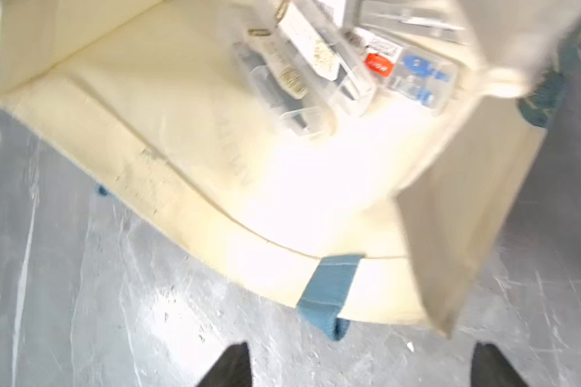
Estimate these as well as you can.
1. What's the sideways direction that gets the gripper clear of the compass set cases at (304, 42)?
Right.
2. If the gripper travels 50 centimeters the way it's pointing, do its fingertips pass the point level with the compass set cases at (304, 42)?
Yep.
